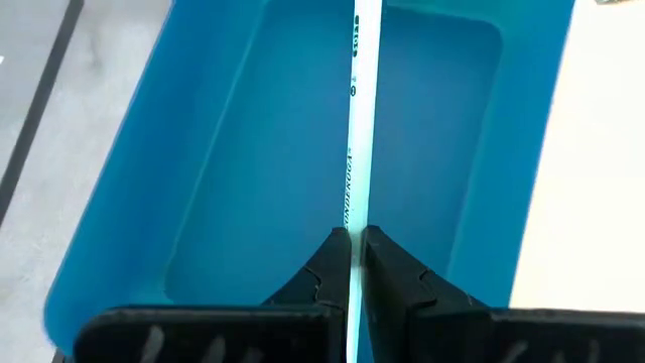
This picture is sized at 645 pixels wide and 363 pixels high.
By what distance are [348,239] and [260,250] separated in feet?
0.389

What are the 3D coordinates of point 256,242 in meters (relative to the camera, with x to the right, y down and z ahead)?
(-0.042, 0.035, 0.200)

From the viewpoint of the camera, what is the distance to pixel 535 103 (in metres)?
0.143

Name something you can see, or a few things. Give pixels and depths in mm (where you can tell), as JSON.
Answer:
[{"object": "slim teal pencil", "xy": [355, 120]}, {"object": "smooth blue bin", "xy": [202, 202], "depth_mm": 210}]

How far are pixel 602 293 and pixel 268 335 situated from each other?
20.8 centimetres

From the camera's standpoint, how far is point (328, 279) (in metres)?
0.067

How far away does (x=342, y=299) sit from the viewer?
0.060 meters

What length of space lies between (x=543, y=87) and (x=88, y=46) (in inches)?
12.13

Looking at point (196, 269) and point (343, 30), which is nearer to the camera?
point (196, 269)

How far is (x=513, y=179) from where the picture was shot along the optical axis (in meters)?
0.144

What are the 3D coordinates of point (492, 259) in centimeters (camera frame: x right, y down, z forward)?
(7.1, 3.2, 13.9)

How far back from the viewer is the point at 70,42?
255 mm

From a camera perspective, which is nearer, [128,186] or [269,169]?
[128,186]

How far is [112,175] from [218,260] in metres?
0.076

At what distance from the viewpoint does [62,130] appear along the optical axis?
24.0 centimetres

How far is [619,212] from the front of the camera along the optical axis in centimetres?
17.7

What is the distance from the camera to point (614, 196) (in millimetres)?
179

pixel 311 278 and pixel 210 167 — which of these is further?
pixel 210 167
